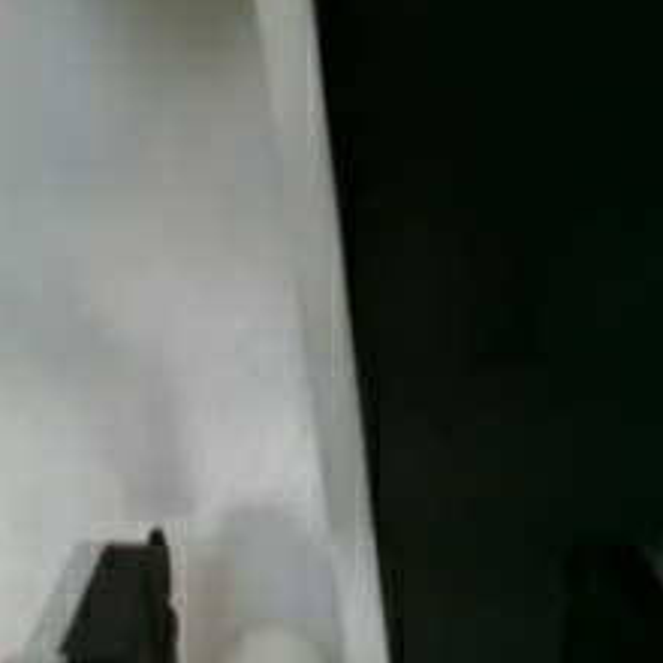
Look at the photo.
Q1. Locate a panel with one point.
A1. (176, 293)

